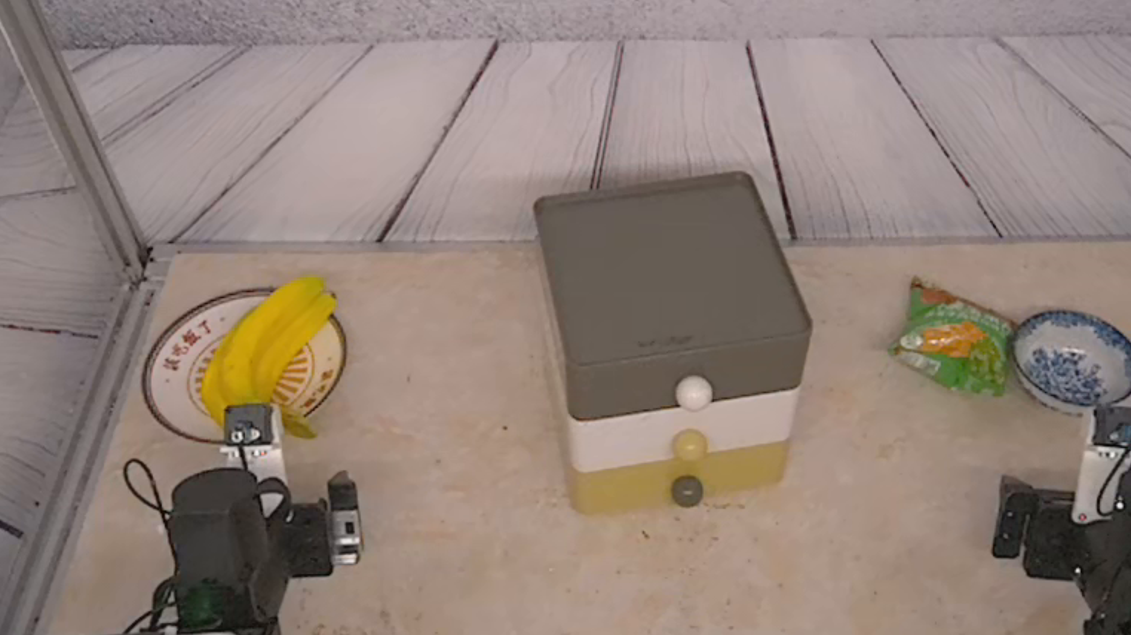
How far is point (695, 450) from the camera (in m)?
0.94
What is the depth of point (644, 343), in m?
0.88
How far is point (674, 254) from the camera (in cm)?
93.9
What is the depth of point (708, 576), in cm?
98.5
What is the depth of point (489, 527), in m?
1.02
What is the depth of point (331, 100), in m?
1.13
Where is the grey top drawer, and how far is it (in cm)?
(668, 294), 91.1 cm
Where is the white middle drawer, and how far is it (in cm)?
(736, 423), 94.5 cm
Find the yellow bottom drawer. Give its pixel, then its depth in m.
(690, 481), 0.998 m
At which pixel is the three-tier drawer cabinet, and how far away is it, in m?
(677, 312), 0.896 m
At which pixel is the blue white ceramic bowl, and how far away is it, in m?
(1063, 358), 1.117 m
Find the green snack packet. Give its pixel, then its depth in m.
(955, 341), 1.083 m
